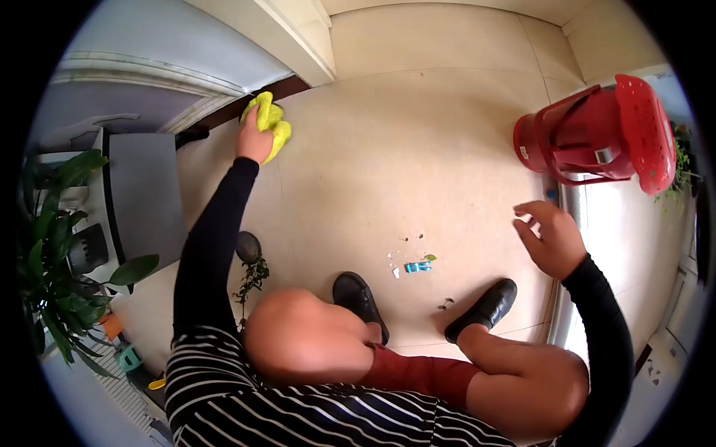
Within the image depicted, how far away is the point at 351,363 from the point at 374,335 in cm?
28.7

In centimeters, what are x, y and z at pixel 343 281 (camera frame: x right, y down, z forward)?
(-5.2, 13.7, 62.2)

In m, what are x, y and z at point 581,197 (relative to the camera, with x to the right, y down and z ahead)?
(0.582, -0.093, 0.394)

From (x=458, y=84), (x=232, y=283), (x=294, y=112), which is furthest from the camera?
(x=232, y=283)

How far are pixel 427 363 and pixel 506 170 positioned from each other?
0.521m

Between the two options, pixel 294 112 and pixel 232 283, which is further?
pixel 232 283

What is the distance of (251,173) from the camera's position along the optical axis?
0.390 m

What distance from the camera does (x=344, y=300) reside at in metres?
0.613

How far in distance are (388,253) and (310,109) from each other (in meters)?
0.432

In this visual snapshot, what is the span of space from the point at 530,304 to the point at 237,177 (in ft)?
2.912

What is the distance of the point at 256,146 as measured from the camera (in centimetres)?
38.6

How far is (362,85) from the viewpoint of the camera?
0.493m

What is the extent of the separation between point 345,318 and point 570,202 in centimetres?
61.1

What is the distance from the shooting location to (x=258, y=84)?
41.7 centimetres

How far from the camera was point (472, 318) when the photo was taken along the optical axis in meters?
0.564

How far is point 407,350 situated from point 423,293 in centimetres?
22.2

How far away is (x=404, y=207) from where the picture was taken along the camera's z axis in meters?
0.562

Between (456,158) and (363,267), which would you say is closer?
(456,158)

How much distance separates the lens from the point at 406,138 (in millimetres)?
516

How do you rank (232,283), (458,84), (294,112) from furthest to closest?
(232,283)
(294,112)
(458,84)

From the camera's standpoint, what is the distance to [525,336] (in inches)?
24.15

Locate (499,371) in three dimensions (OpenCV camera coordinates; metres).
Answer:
(0.239, 0.244, 0.294)
